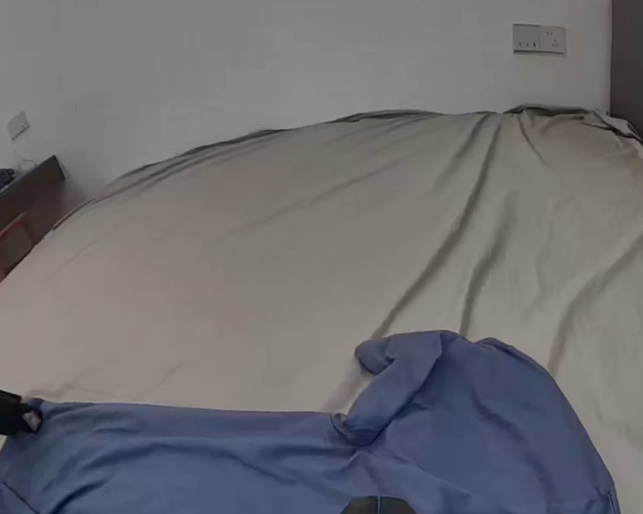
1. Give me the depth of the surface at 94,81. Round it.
The camera's distance to the surface at 94,81 comes out to 1.31 metres.
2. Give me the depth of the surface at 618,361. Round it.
The camera's distance to the surface at 618,361 comes out to 0.26 metres.
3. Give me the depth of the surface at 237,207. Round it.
The camera's distance to the surface at 237,207 comes out to 0.76 metres.
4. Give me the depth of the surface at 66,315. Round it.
The camera's distance to the surface at 66,315 comes out to 0.59 metres.
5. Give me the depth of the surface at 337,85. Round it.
The camera's distance to the surface at 337,85 comes out to 1.21 metres.
